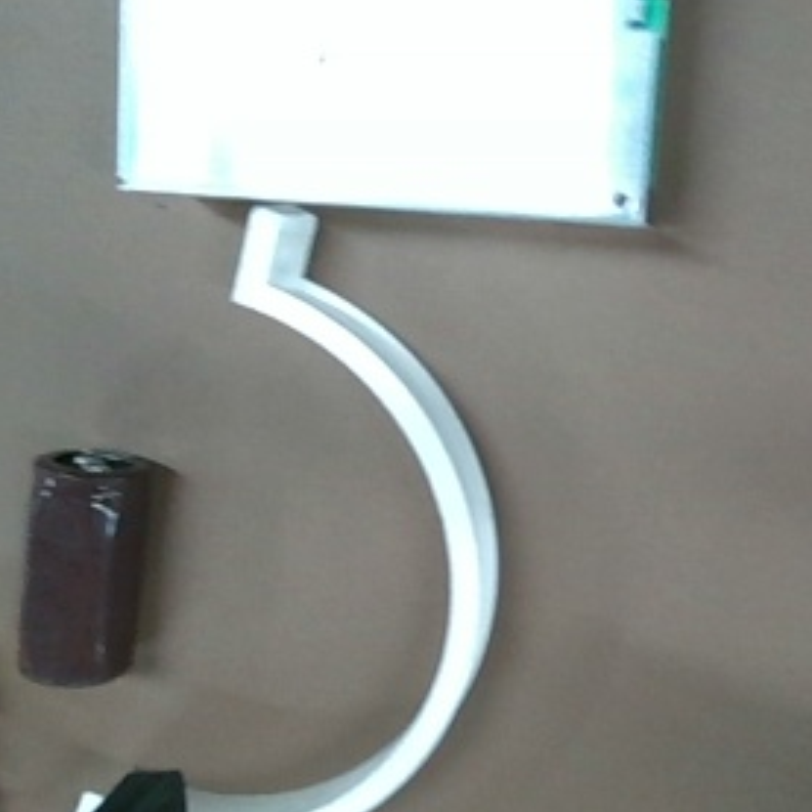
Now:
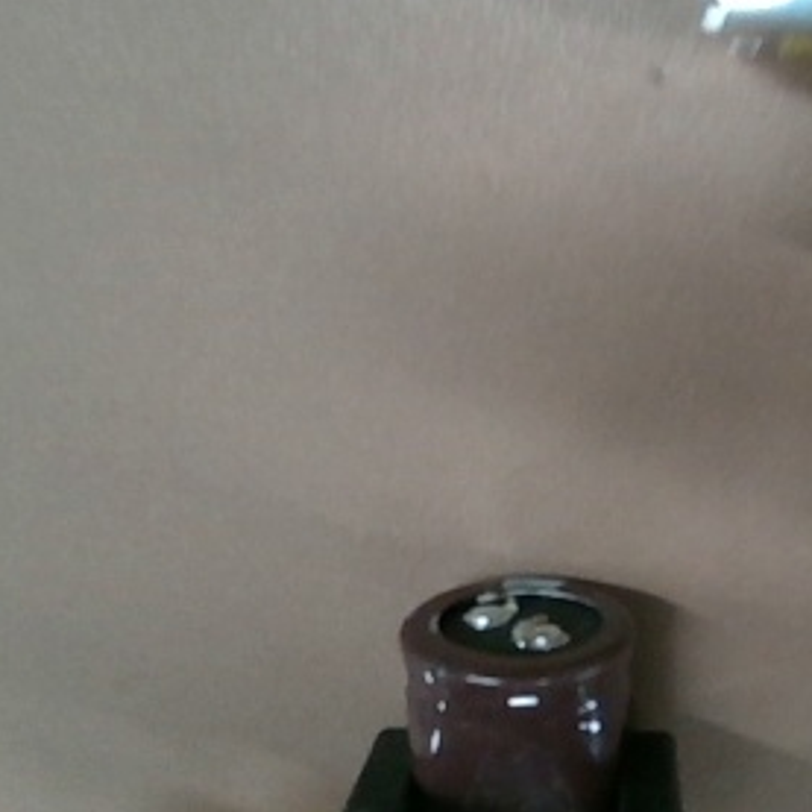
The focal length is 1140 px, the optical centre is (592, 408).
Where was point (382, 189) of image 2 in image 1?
[39, 250]
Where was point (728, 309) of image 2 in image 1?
[193, 312]
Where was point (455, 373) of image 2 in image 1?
[71, 340]
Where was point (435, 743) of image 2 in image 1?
[38, 509]
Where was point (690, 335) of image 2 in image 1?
[176, 324]
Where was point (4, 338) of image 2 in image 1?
out of view
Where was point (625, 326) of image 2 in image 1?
[148, 319]
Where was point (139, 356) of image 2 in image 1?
out of view
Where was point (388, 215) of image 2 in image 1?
[41, 263]
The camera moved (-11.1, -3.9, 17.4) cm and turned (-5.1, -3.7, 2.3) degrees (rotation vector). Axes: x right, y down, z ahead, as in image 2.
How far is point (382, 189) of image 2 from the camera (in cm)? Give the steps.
In image 1: (39, 250)
Lens distortion: small
Without the rotation = (39, 250) rotated by (5.1, 3.7, -2.3) degrees = (112, 172)
Parallax in x = 112 - 382 = -270 px
Pixels from centre = 112 - 592 = -480 px
Depth = (focal length × move right - pixels from centre × move ahead) / parallax = (1140 × (-11.1) - (-480) × 17.4) / (-270) = (-12654 - (-8352)) / (-270) = -4302 / (-270) = 15.9 cm
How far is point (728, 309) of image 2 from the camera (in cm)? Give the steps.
In image 1: (193, 312)
Lens distortion: small
Without the rotation = (193, 312) rotated by (5.1, 3.7, -2.3) degrees = (265, 226)
Parallax in x = 265 - 728 = -463 px
Pixels from centre = 265 - 592 = -327 px
Depth = (focal length × move right - pixels from centre × move ahead) / parallax = (1140 × (-11.1) - (-327) × 17.4) / (-463) = (-12654 - (-5689.8)) / (-463) = -6964.2 / (-463) = 15.0 cm
